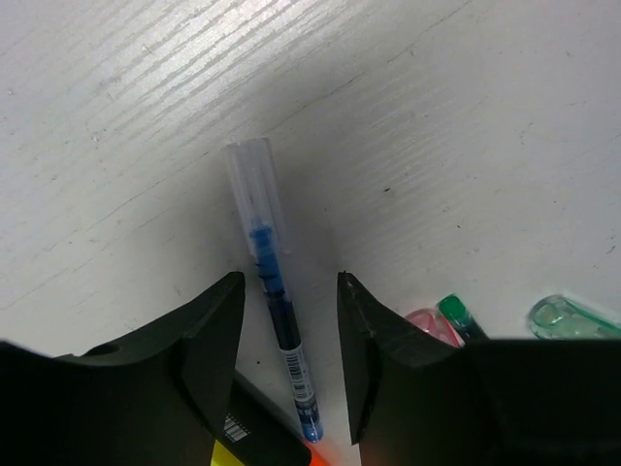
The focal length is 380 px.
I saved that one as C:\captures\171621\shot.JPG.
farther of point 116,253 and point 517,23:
point 116,253
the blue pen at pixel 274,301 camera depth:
15.1 cm
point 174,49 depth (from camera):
11.8 cm
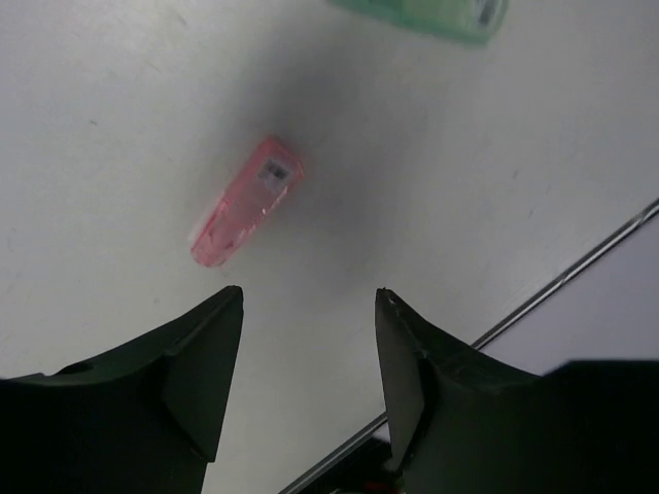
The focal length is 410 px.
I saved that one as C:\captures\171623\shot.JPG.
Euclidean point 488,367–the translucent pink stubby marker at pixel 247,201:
16.1 cm
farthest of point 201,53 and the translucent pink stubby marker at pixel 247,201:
the translucent pink stubby marker at pixel 247,201
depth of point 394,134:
21.6 cm
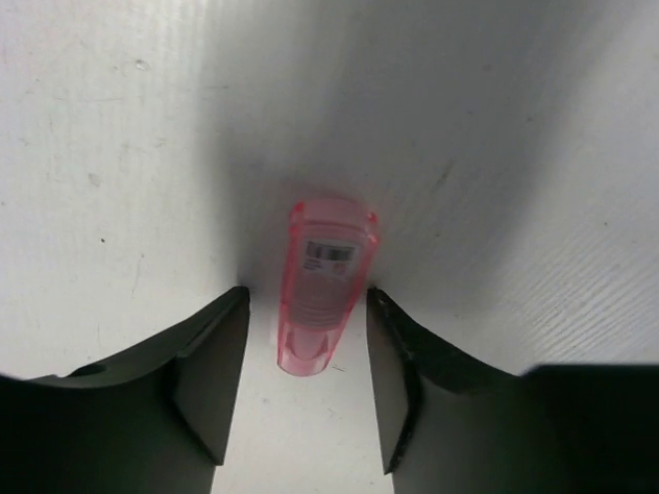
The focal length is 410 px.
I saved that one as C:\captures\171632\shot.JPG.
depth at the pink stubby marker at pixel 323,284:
12.9 cm
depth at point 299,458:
25.0 cm
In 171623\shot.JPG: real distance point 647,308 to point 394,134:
27.8 cm
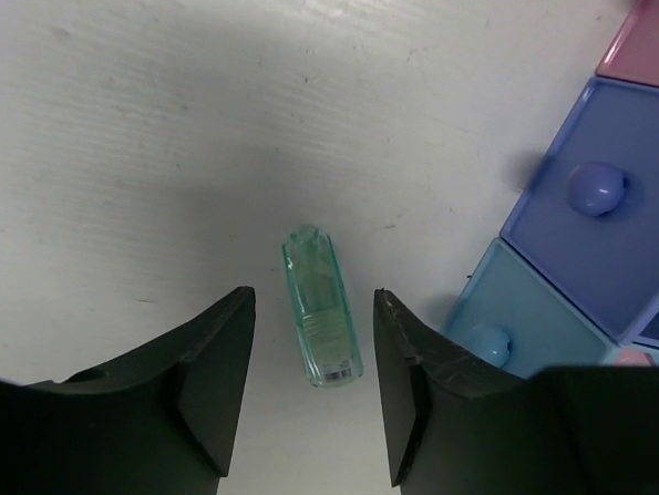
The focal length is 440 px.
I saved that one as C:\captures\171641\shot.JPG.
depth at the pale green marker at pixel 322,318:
19.0 cm
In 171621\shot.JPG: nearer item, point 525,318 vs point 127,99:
point 127,99
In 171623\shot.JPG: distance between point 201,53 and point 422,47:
10.4 cm
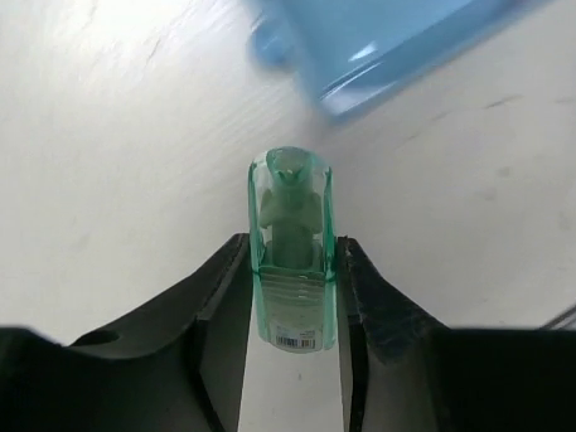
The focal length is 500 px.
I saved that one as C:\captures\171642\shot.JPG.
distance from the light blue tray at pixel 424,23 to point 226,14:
9.6 cm
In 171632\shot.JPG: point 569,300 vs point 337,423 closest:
point 569,300
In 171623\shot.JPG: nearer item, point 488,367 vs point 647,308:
point 488,367
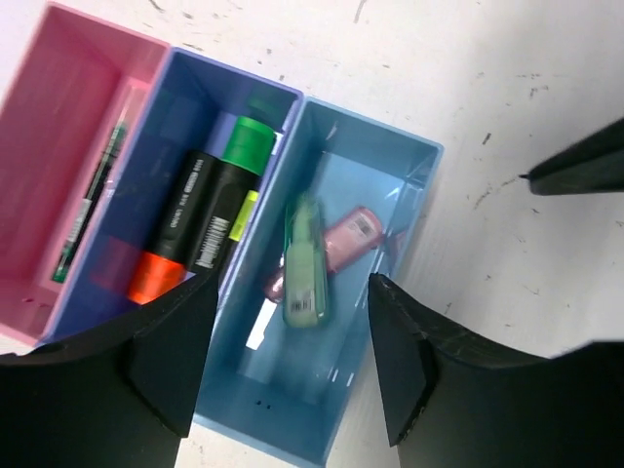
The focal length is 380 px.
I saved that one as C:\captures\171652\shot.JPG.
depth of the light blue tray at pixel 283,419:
20.6 cm
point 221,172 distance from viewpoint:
24.3 cm
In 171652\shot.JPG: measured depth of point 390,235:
24.6 cm
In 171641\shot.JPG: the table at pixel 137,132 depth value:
15.0 cm
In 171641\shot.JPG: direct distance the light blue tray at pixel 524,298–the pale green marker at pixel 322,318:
8.3 cm
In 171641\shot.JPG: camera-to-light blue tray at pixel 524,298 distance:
17.2 cm
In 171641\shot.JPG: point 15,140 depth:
14.4 cm
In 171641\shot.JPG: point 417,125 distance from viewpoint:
16.6 cm
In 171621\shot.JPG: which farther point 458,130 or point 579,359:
point 458,130
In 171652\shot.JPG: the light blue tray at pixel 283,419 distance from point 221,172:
15.1 cm
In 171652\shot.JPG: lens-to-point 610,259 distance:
25.0 cm
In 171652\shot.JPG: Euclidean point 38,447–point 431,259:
23.3 cm
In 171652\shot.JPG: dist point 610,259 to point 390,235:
14.8 cm
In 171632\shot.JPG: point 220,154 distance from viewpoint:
11.1 cm
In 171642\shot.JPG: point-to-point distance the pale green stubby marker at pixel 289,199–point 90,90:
15.8 cm
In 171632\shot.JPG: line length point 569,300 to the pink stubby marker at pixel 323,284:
8.8 cm
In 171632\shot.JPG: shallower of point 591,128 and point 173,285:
point 591,128
